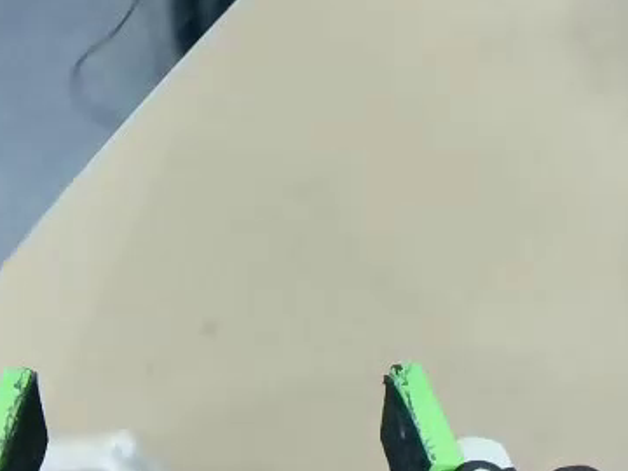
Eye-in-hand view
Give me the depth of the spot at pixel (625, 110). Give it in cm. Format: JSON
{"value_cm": 57.2}
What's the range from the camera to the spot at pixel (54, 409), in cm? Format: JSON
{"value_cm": 49.8}
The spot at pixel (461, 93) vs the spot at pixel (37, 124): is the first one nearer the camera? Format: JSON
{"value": true}
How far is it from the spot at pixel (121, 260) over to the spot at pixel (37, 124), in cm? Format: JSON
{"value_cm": 118.6}
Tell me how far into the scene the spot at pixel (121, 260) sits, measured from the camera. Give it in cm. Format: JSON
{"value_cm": 53.9}
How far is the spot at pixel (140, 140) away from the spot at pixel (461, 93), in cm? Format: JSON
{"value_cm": 30.8}
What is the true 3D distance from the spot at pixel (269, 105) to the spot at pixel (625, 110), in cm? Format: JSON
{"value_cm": 35.5}
